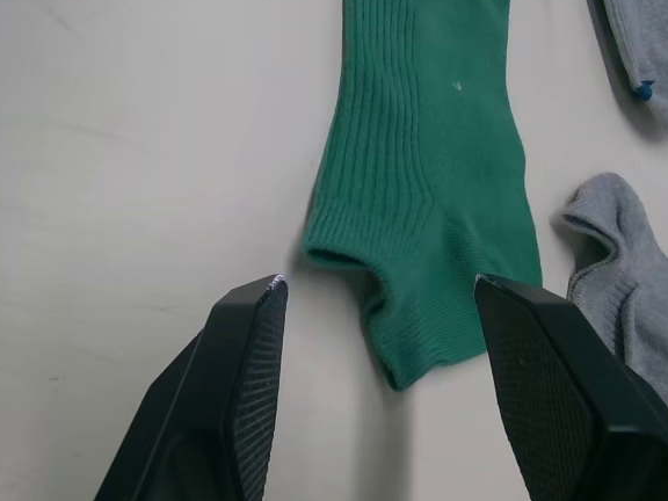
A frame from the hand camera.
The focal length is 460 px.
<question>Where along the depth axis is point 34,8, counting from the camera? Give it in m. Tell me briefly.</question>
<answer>The estimated depth of point 34,8 from the camera is 0.101 m.</answer>
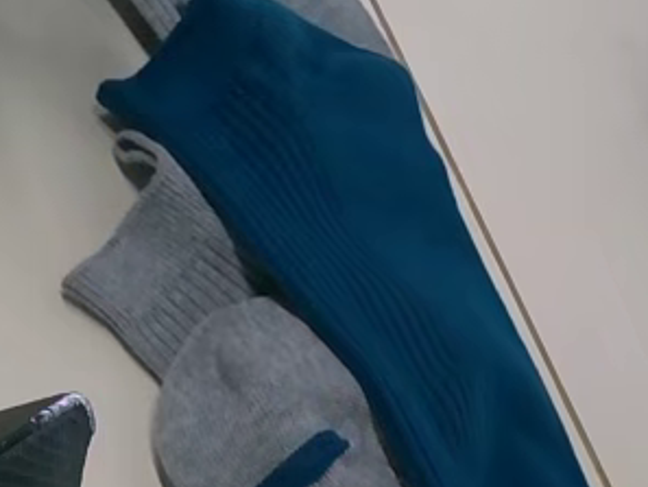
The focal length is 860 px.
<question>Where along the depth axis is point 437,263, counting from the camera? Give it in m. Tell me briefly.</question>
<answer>The estimated depth of point 437,263 from the camera is 0.243 m.</answer>
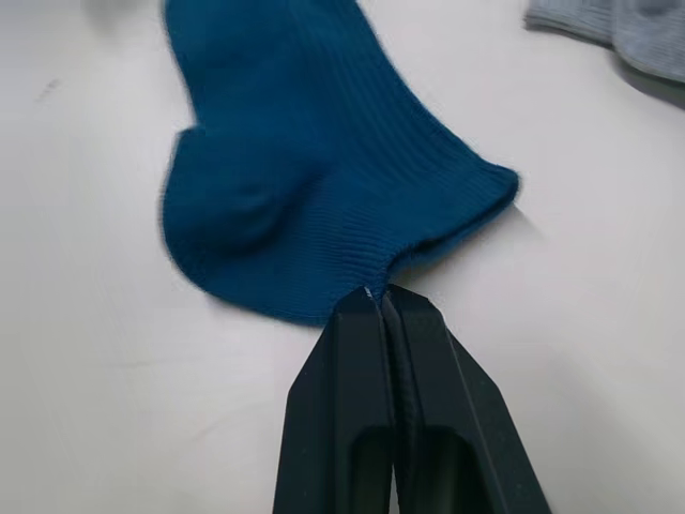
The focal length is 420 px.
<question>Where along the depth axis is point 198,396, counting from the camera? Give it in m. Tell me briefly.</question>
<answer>The estimated depth of point 198,396 from the camera is 0.107 m.</answer>
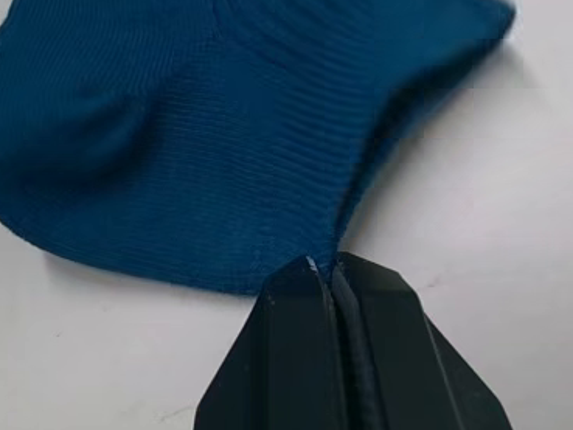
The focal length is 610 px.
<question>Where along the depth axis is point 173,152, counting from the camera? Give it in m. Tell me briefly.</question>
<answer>The estimated depth of point 173,152 from the camera is 0.114 m.</answer>
